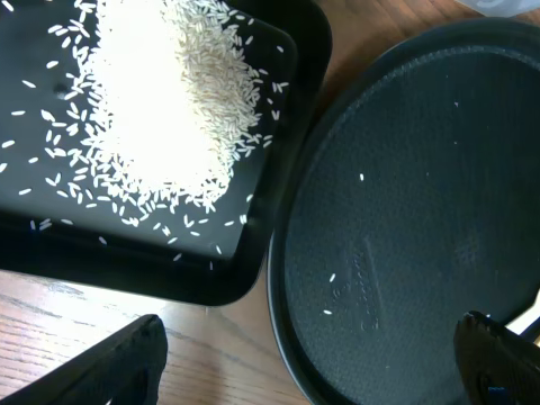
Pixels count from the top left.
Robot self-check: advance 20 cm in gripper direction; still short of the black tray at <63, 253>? no
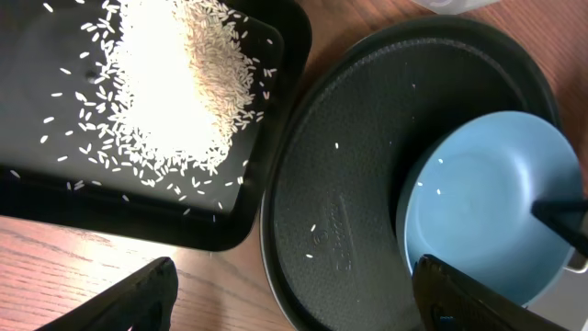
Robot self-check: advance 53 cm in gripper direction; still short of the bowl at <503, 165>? no
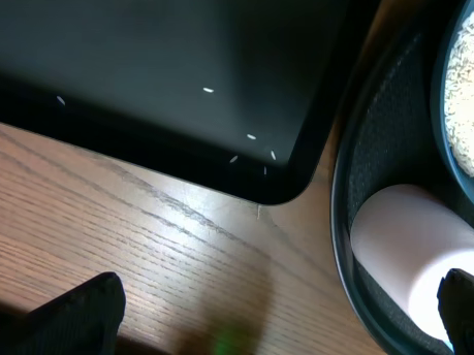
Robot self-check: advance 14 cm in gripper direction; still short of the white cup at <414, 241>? no
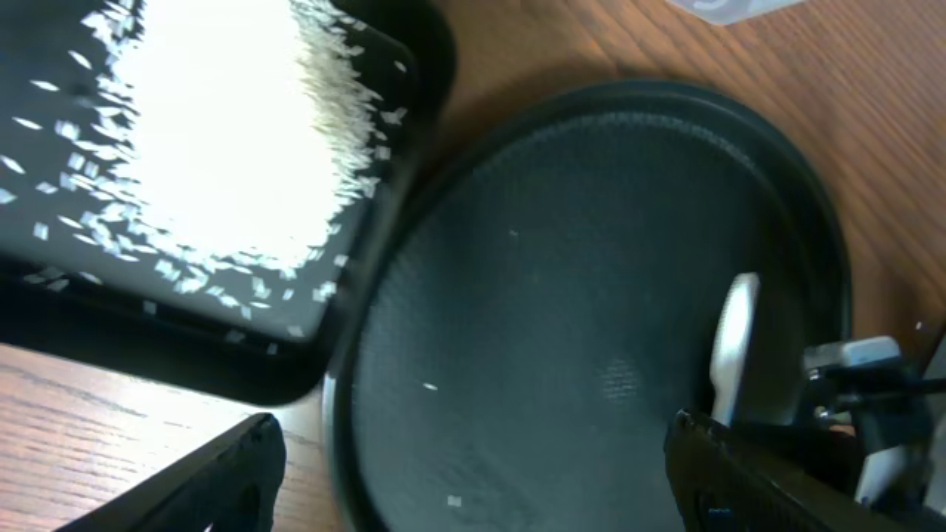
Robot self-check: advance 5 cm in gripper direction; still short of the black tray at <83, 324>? yes
